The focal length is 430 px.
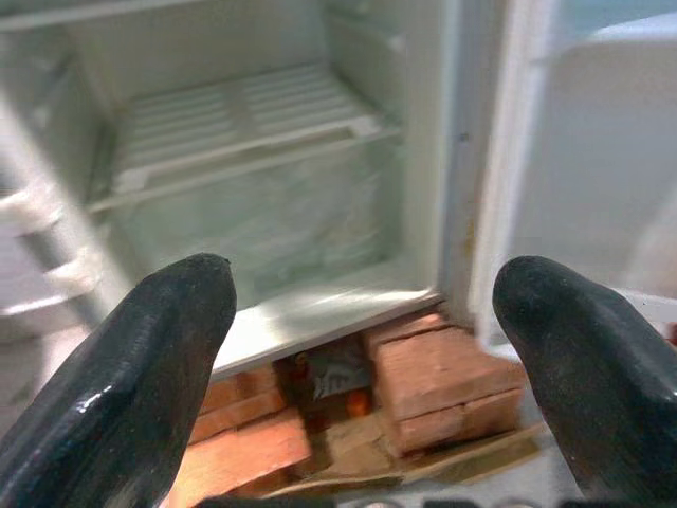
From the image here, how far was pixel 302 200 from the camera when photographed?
0.553 metres

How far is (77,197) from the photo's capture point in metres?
0.443

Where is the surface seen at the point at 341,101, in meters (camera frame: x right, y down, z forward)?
(-0.001, -0.193, 0.551)

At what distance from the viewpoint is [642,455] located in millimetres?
61

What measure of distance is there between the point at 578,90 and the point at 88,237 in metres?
0.462

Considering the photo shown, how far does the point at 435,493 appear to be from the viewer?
63.2cm

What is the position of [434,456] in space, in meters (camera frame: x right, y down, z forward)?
(0.134, 0.296, 0.627)

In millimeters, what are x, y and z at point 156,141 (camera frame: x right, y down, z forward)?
(-224, -134, 519)

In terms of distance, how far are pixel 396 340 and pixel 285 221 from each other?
0.762 ft

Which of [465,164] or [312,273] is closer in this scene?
[465,164]

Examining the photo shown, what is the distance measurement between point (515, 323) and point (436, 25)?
395mm

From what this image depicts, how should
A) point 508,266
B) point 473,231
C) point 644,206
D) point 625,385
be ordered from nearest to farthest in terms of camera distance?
point 625,385 < point 508,266 < point 644,206 < point 473,231

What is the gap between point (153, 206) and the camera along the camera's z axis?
484mm

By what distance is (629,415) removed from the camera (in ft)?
0.205

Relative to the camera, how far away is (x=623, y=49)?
28.4cm

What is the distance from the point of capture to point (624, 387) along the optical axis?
0.207 ft

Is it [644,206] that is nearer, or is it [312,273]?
[644,206]

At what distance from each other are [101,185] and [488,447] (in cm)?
61.6

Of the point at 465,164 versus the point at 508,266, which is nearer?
the point at 508,266

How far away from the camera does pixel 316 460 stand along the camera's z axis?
671mm

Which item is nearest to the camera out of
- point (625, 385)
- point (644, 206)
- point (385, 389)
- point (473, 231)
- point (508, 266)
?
point (625, 385)

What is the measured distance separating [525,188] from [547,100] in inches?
3.02

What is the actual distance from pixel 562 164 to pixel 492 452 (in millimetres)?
459
